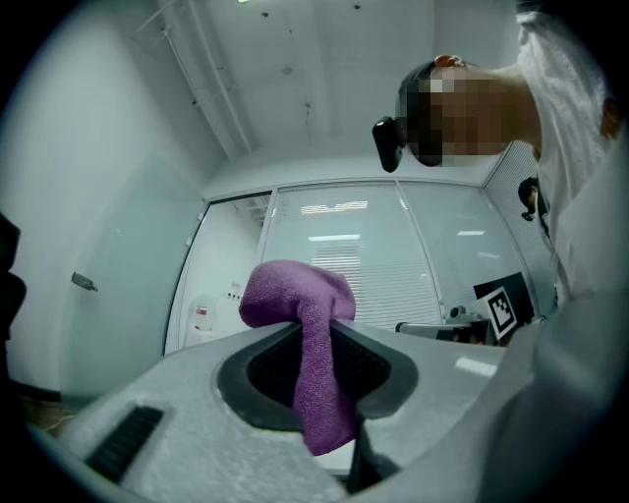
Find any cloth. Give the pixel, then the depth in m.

(316, 339), 0.10 m

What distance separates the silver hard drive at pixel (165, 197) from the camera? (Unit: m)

Not found.

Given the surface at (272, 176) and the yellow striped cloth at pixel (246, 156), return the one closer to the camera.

Yellow striped cloth not found.

